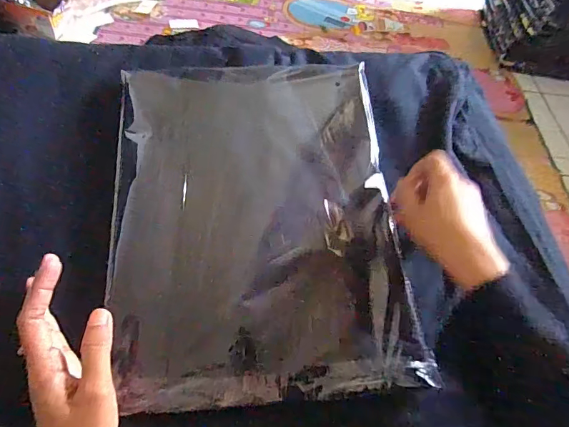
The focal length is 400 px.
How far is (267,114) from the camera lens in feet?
1.323

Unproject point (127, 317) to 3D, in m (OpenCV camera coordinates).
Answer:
(-0.132, 0.087, 0.332)

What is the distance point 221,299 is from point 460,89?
1.219 feet

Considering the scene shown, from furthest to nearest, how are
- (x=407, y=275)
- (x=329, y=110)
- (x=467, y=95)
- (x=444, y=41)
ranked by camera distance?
(x=444, y=41)
(x=467, y=95)
(x=329, y=110)
(x=407, y=275)

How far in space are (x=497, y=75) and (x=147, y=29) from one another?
0.991 meters

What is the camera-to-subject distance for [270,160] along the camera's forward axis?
1.291ft

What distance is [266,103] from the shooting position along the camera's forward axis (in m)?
0.405

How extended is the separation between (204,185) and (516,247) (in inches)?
12.61

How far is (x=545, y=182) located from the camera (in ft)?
3.112

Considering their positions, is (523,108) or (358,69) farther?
(523,108)

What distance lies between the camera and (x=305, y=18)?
3.926 ft

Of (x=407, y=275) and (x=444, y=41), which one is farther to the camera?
(x=444, y=41)

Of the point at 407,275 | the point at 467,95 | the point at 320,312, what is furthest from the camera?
the point at 467,95

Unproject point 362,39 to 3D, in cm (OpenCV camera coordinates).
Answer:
(22.1, -50.5, 116.4)

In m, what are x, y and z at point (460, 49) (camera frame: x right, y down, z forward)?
(0.518, -0.488, 1.217)

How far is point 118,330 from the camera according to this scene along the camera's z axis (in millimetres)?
328

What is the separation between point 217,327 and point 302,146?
7.51 inches

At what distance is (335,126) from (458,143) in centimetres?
14.8

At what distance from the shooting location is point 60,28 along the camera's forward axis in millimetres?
989

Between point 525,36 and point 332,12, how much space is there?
53.1 centimetres

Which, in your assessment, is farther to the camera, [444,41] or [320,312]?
[444,41]

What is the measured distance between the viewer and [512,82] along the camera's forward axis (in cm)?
114.2

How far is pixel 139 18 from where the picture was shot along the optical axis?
1.096 m
